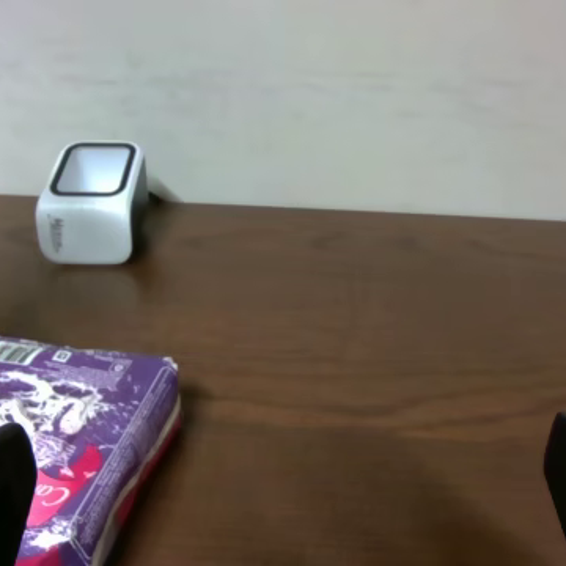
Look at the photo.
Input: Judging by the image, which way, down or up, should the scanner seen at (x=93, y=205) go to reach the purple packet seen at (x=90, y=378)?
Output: down
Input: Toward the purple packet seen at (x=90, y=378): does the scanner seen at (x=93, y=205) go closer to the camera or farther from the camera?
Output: closer
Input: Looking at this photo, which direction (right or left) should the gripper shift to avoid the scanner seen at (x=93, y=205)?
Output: right
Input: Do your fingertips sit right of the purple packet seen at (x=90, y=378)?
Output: yes
